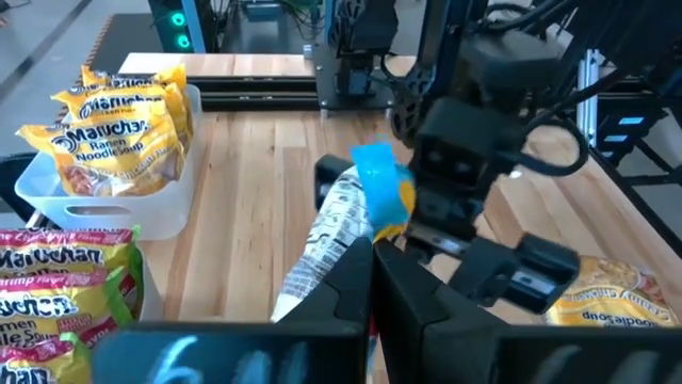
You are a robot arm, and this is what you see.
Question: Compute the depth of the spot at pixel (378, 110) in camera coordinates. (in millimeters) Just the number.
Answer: 582

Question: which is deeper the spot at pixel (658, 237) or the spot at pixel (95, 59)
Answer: spot at pixel (95, 59)

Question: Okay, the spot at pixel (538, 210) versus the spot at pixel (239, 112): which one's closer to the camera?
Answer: spot at pixel (538, 210)

